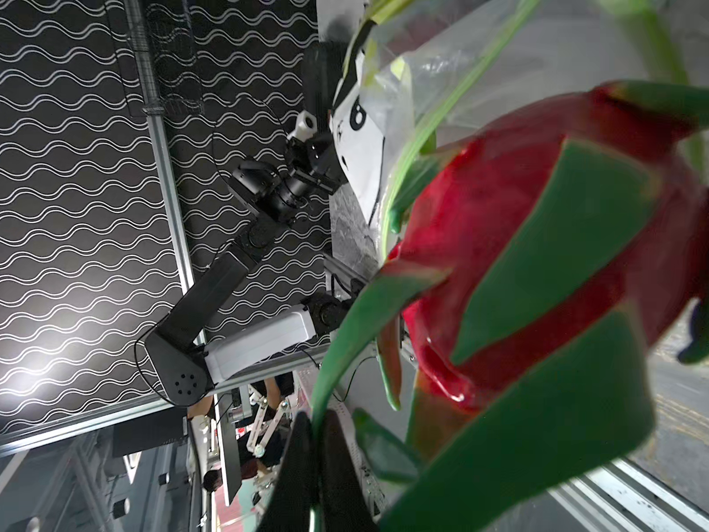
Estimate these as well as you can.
- Report the depth difference of the spot at pixel [194, 393] with respect to the spot at pixel [651, 502]. I need it in mm. Just the number.
= 185
- I want to know how far the spot at pixel [273, 161] is from the camera. I need it in mm. Just the number.
= 779
- Is the spot at pixel [305, 95] more than 300 mm from where the picture was taken? (Y/N)
= Y
- What distance is the spot at pixel [133, 174] from the camera at, in mm? Just the number.
= 633
- Tell me the distance from the viewpoint to the spot at pixel [204, 57]. I need it in mm. Just the number.
= 655
- Please compute the straight-line distance between the spot at pixel [305, 95] and the spot at pixel [204, 57]. I need it in mm. Just the number.
= 279
- The spot at pixel [228, 80] is less than 1000 mm from camera, true? (Y/N)
= Y
- Please compute the straight-line distance between the spot at pixel [228, 80] and the spot at pixel [273, 161]. I need it in mm. Just the number.
= 203
